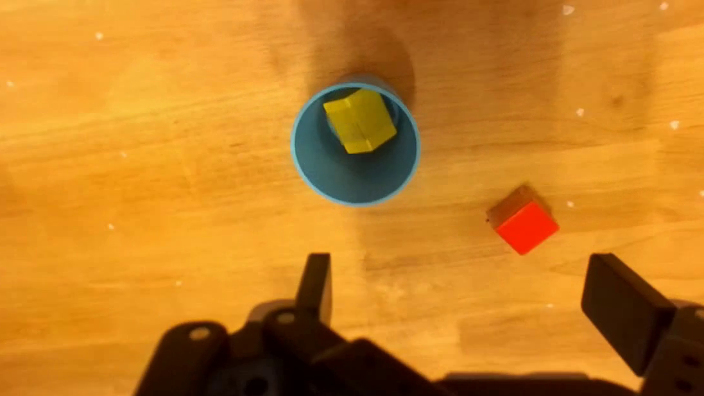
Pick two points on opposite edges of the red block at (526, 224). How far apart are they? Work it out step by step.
Actual size ≈ 4.6 cm
Endpoints: (505, 197), (541, 243)
Size in the image = √((541 - 505)² + (243 - 197)²) = 58 px
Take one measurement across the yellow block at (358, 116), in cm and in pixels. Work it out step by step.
Actual size ≈ 3.9 cm
Endpoints: (349, 95), (373, 150)
Size in the image = √((373 - 349)² + (150 - 95)²) = 60 px
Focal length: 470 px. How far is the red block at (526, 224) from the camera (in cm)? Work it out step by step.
Depth = focal length × actual size / size in the image = 470 × 4.6 / 58 = 37.3 cm
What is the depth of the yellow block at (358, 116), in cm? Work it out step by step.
Depth = focal length × actual size / size in the image = 470 × 3.9 / 60 = 30.6 cm
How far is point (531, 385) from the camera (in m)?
0.096
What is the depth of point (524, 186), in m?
0.377
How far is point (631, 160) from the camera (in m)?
0.371
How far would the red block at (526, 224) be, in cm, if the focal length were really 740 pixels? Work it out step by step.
Depth = focal length × actual size / size in the image = 740 × 4.6 / 58 = 58.7 cm
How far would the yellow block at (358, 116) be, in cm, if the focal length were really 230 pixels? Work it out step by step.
Depth = focal length × actual size / size in the image = 230 × 3.9 / 60 = 14.9 cm
